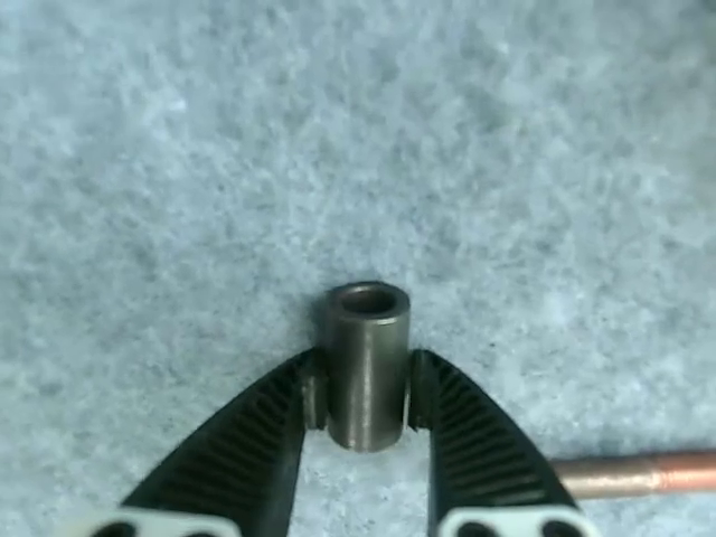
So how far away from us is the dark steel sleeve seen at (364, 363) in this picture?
Roughly 10.1 cm.
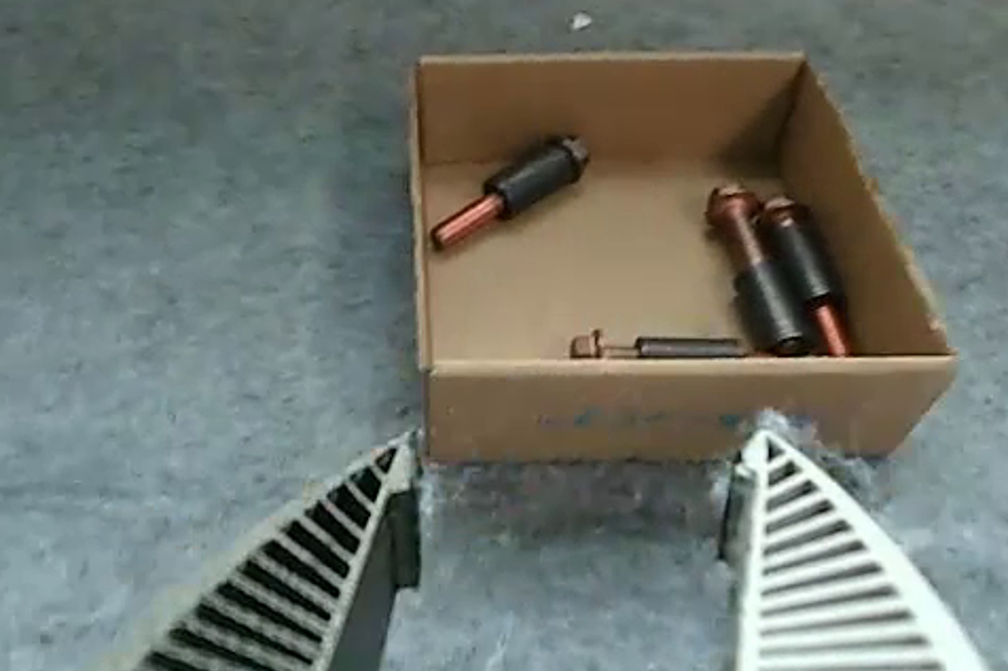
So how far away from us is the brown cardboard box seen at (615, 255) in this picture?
Roughly 36.2 cm.
